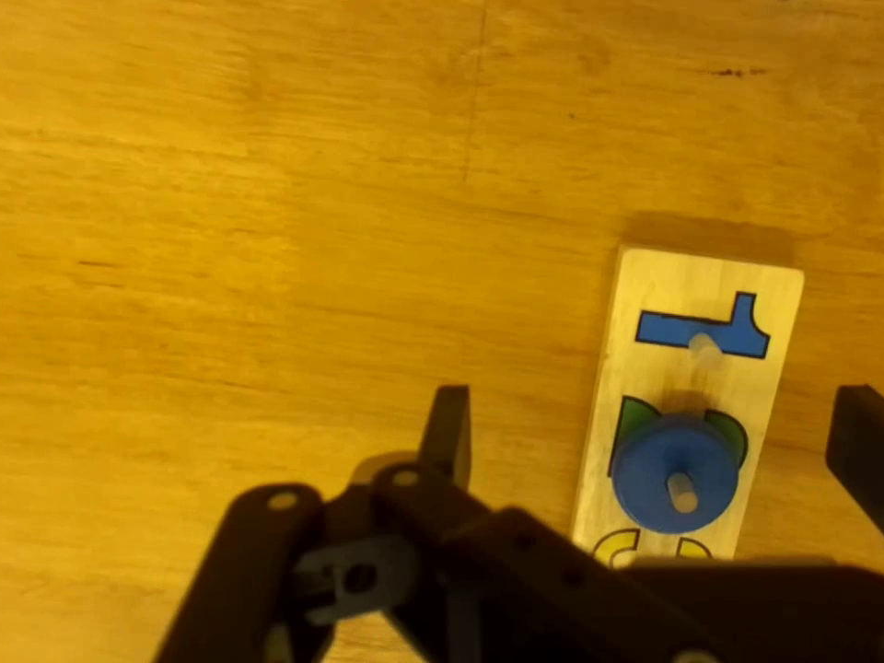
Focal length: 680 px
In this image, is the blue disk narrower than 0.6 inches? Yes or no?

No

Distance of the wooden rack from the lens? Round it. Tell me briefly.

It's about 8 inches away.

